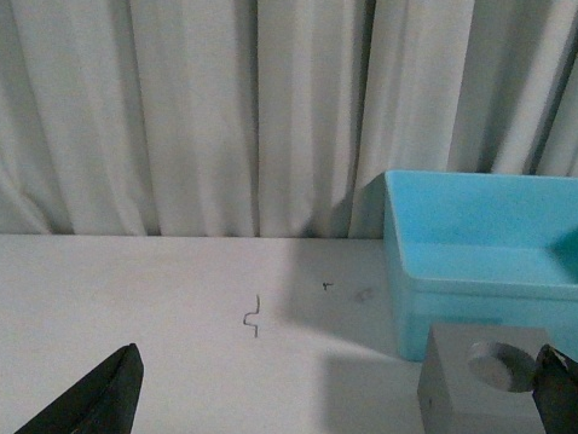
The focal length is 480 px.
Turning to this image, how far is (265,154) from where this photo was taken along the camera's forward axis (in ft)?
1.95

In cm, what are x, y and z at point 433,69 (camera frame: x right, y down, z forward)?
(15.7, -16.0, 53.6)

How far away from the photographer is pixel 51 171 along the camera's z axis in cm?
62.3

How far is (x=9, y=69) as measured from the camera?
561 mm

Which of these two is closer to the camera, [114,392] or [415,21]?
[114,392]

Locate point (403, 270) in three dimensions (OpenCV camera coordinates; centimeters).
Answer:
(9.8, 4.6, 41.5)

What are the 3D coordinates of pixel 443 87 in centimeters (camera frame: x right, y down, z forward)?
(17.2, -14.4, 54.9)

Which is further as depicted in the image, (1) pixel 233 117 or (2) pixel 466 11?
(1) pixel 233 117

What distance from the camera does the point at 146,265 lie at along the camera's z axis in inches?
23.70

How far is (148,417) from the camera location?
40.0cm

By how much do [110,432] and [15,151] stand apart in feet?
2.06

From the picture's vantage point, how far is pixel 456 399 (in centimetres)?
31.5

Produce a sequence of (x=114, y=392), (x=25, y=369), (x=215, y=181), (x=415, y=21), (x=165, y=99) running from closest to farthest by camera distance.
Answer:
(x=114, y=392) < (x=25, y=369) < (x=415, y=21) < (x=165, y=99) < (x=215, y=181)

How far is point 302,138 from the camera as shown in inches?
22.79

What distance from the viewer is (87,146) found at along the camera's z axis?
23.24 inches

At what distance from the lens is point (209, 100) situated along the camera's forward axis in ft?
1.85

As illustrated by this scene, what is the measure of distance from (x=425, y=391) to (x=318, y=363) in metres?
0.11

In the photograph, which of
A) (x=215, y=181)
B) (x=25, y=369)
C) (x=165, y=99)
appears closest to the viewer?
(x=25, y=369)

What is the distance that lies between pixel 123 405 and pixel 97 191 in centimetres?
58.3

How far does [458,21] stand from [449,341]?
13.22 inches

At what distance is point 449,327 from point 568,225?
33.8 cm

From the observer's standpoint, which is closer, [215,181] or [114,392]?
[114,392]

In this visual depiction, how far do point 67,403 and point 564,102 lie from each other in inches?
24.82
